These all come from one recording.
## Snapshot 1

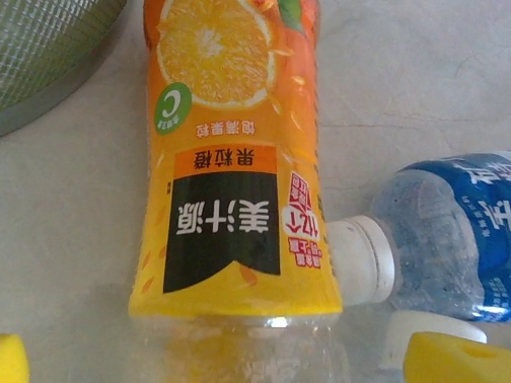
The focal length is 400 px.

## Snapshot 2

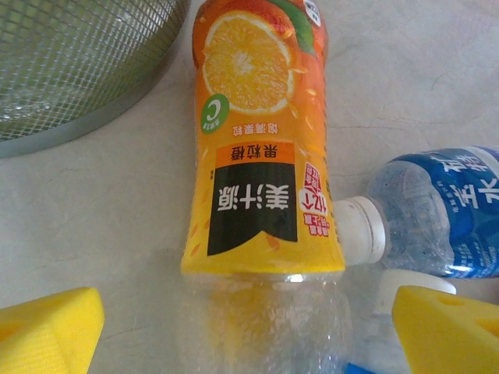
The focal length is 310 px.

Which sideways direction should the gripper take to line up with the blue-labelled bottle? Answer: Right
